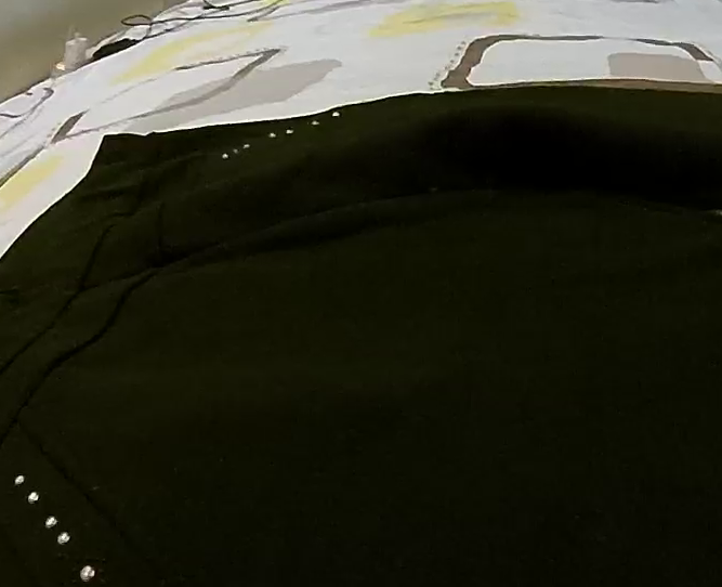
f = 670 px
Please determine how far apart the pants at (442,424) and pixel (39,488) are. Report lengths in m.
About 0.131 meters.
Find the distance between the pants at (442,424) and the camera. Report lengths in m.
Close to 0.178 meters.
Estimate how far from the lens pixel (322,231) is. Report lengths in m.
Pixel (322,231) sits about 0.287 meters away.
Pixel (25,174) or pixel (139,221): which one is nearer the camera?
Pixel (139,221) is in front.
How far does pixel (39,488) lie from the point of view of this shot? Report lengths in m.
Estimated at 0.191 meters.
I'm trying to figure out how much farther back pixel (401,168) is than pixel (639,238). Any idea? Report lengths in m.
The gap is 0.056 meters.
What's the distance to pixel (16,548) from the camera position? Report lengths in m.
Close to 0.172 meters.
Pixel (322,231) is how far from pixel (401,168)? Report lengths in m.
~0.047 meters
